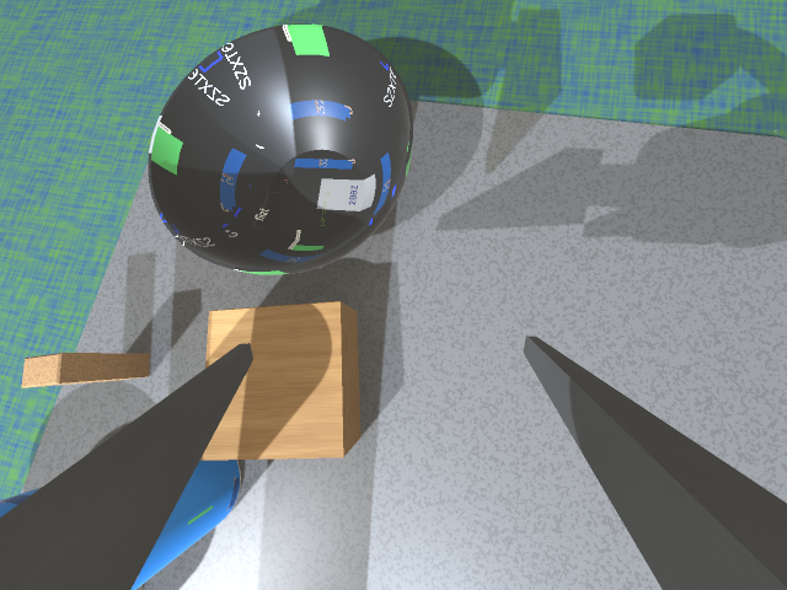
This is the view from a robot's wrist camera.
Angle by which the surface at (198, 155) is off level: 64 deg
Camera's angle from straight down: 13 deg
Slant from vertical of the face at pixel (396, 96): 12 deg
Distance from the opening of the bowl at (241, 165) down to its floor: 57 mm
